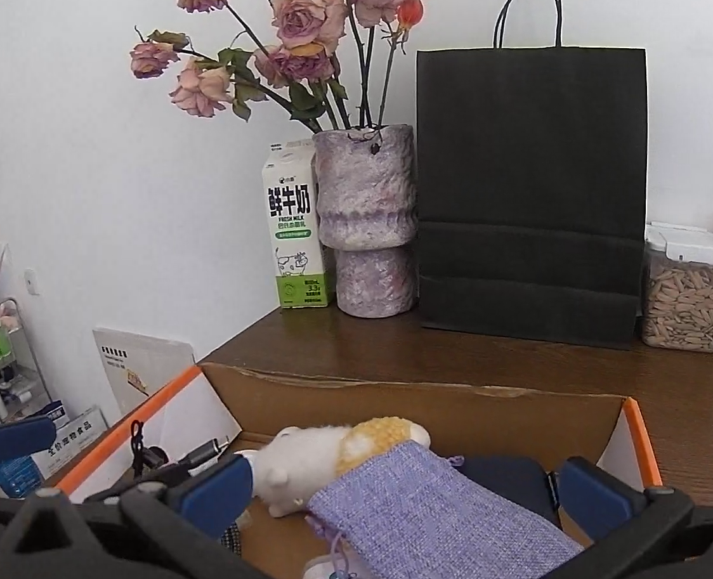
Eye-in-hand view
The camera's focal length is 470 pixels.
Question: How far is point (96,49) from where the picture was taken, in centimetres? Number only.
Answer: 85.4

Question: Which one is deeper in the image, point (140,189) or point (347,337)?
Answer: point (140,189)

Question: Find the distance between point (347,337) and point (123,262). Give it in centimetres. Number only.
Answer: 70.8

Question: Please identify which of point (675,313) and point (710,440) is nearest the camera.
Answer: point (710,440)

Question: depth check: point (445,191) beyond point (123,262)?
Answer: No

Question: What's the spatial distance between point (445,191) and point (140,189), in centimetres? Number only.
Answer: 68.7

